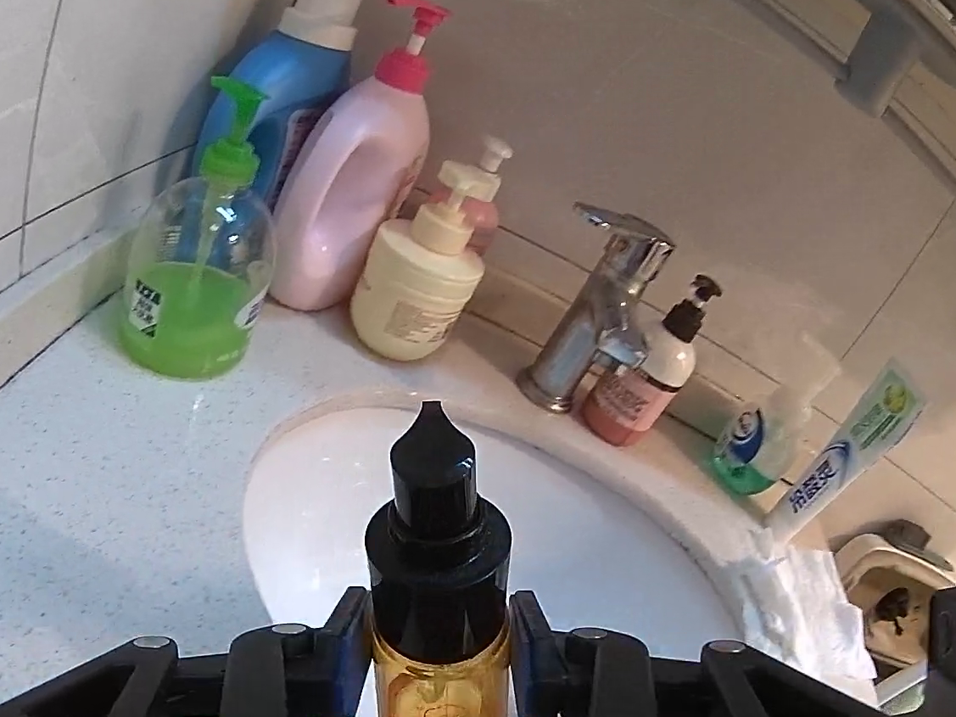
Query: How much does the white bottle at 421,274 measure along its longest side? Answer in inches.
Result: 5.0 in, roughly.
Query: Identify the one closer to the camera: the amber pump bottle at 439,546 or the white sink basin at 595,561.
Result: The amber pump bottle is the nearer one.
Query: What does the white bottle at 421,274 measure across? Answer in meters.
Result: 0.074 m, roughly.
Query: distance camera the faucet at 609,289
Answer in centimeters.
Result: Roughly 42.4 cm.
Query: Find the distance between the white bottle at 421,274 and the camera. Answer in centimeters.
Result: Around 38.8 cm.
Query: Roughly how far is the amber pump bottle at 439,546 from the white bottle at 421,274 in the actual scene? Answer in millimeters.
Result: Roughly 294 mm.
